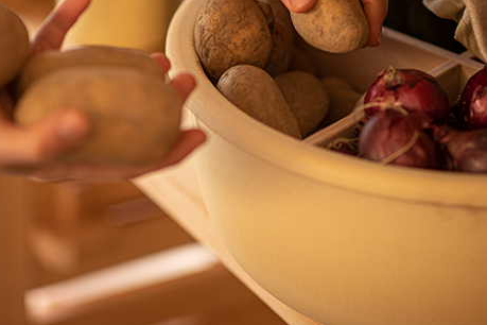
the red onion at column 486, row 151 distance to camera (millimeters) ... 865
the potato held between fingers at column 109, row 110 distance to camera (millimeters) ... 797
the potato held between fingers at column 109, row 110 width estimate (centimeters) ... 6.0
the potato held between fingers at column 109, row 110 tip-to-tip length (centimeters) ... 9.8
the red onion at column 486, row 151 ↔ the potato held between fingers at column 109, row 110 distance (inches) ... 10.1
